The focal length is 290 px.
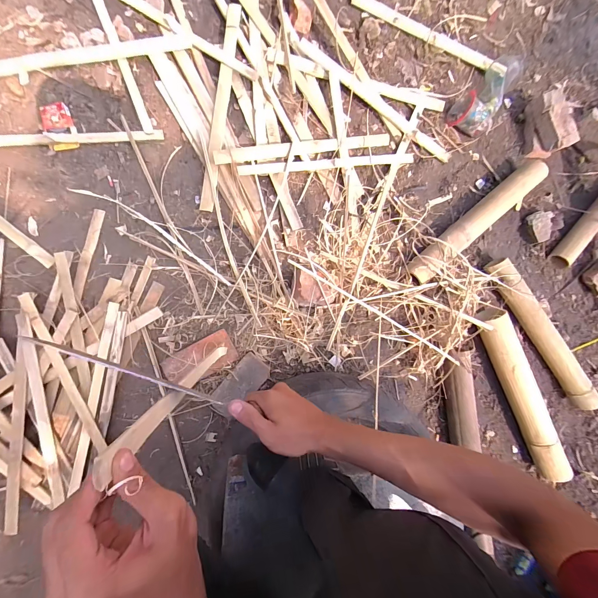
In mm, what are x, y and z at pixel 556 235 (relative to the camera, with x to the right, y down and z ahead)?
(798, -196, 897)

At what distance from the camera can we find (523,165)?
90.2cm

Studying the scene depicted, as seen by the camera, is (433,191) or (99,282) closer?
(99,282)

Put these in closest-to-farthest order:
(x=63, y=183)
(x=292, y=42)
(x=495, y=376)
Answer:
(x=63, y=183) → (x=292, y=42) → (x=495, y=376)

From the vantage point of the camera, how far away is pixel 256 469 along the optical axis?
478 millimetres

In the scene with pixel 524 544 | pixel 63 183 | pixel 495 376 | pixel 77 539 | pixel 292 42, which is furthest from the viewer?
pixel 495 376

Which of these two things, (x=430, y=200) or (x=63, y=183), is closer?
(x=63, y=183)

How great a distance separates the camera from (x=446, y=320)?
0.815 metres

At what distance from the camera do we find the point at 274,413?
0.377 meters

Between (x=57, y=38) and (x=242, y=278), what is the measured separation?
0.749 metres

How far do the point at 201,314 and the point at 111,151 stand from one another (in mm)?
465

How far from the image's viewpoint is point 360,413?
0.639 m

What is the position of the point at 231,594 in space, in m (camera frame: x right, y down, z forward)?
(-0.106, 0.465, 0.454)

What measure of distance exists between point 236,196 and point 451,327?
679 millimetres

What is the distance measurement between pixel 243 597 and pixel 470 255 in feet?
3.112

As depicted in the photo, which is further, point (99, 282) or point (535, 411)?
point (535, 411)

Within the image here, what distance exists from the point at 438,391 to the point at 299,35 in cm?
108.8

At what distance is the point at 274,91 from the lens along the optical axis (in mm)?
780

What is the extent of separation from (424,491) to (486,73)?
1.138 meters

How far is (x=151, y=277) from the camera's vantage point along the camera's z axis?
73.9 cm

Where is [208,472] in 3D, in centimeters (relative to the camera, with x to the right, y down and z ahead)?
(-23.4, 45.0, 75.1)

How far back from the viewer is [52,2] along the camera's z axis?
728mm

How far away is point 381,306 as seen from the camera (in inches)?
32.21
